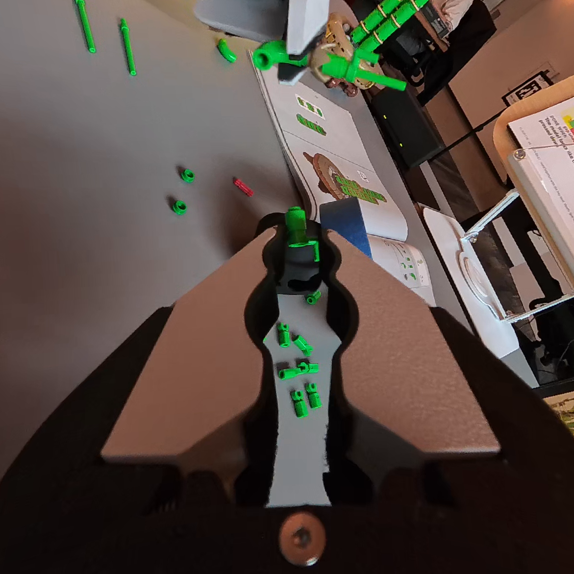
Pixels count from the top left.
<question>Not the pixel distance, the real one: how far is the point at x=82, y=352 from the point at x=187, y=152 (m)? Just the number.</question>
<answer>0.146</answer>
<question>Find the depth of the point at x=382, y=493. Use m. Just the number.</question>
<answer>0.060</answer>
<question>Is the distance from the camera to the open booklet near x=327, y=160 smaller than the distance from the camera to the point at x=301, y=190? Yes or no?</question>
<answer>No.</answer>
